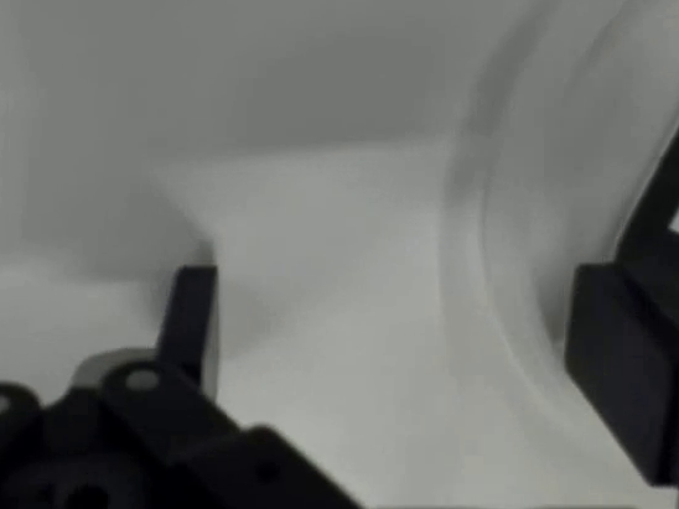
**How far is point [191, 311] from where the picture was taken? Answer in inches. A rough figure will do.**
6 inches.

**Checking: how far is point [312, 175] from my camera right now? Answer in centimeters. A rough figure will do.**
Estimated at 16 centimeters.

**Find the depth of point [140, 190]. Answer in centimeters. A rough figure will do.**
Roughly 16 centimeters from the viewpoint.

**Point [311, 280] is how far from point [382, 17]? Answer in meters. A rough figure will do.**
~0.05 meters

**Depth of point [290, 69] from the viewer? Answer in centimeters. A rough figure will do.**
Close to 16 centimeters.

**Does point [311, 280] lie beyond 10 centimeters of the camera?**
Yes.

